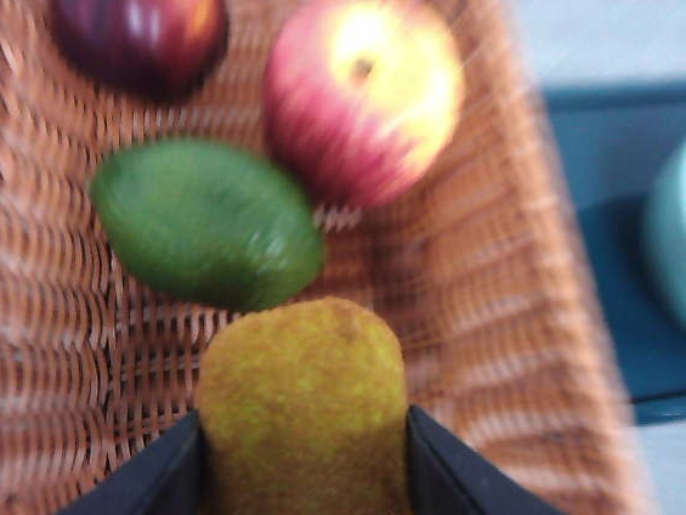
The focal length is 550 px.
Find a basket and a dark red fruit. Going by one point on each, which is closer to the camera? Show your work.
Basket: at (17, 364), depth ≈ 16.8 cm
Dark red fruit: at (140, 37), depth ≈ 19.7 cm
Compare the depths: 16.8 < 19.7
Closer: basket
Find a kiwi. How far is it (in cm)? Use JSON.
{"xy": [304, 437], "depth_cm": 10.7}
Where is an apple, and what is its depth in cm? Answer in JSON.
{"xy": [364, 95], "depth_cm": 18.0}
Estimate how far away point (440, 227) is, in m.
0.228
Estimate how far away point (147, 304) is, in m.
0.219
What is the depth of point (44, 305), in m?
0.183
